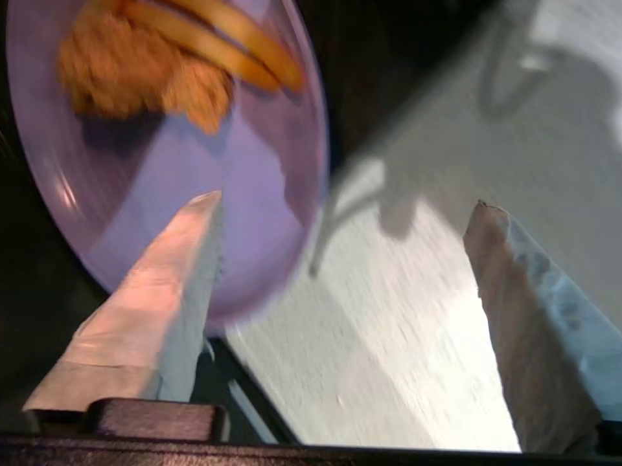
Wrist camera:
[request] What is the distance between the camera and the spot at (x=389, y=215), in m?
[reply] ~0.225 m
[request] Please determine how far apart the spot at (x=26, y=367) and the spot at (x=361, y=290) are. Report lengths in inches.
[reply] ~8.7 in
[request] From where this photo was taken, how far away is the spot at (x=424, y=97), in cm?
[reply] ~19.7 cm
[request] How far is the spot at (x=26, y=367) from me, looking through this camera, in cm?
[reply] ~26.5 cm
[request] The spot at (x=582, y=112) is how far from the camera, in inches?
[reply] ~6.7 in
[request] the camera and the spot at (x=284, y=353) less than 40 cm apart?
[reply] yes
